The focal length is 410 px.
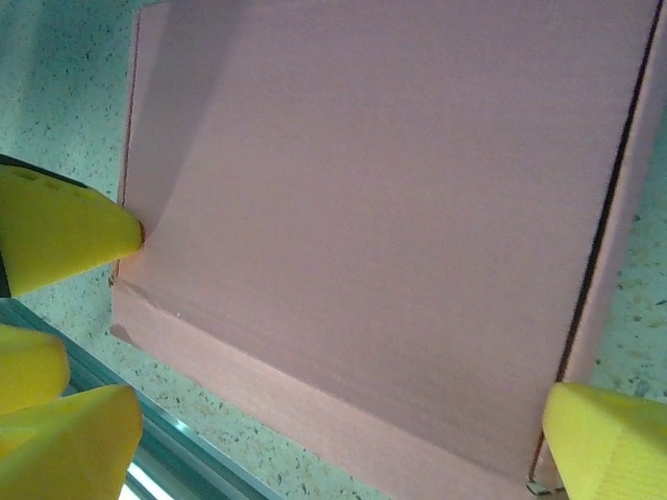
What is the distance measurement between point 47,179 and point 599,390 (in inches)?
8.27

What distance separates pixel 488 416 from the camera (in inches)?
4.07

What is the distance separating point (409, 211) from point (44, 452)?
93 millimetres

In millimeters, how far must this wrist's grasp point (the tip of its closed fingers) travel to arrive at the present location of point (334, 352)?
35

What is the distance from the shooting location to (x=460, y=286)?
0.106m

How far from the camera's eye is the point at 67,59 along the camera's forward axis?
10.95 inches

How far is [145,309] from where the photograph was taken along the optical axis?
0.610ft

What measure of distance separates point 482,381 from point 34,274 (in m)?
0.185

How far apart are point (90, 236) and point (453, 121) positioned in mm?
158

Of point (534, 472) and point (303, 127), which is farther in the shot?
point (303, 127)

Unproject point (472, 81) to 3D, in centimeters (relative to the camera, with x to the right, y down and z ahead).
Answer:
(3.5, -4.4, 10.3)

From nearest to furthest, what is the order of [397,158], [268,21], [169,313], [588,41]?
[588,41] → [397,158] → [268,21] → [169,313]

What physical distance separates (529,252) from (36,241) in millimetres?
189

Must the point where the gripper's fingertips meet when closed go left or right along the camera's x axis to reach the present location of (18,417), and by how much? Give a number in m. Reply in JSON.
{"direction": "left", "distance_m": 0.059}

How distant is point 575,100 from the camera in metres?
0.092

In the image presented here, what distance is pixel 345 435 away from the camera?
128 mm

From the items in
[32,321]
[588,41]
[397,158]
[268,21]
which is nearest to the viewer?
[588,41]

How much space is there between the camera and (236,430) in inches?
7.72

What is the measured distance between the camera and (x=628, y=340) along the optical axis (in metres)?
0.111

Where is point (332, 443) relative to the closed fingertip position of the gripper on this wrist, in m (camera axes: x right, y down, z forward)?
(-0.002, 0.027, 0.039)

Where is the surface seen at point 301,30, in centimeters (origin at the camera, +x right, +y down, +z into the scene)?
(-1.1, -7.3, 13.3)

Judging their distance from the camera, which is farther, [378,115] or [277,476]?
[277,476]

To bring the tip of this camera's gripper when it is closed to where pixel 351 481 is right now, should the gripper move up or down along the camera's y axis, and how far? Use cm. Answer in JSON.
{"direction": "down", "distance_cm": 5.6}

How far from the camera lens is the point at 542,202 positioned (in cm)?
9.6

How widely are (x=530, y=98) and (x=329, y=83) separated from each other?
0.059 metres

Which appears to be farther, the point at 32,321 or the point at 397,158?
the point at 32,321

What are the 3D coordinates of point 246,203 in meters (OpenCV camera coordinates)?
(-0.032, -0.018, 0.147)
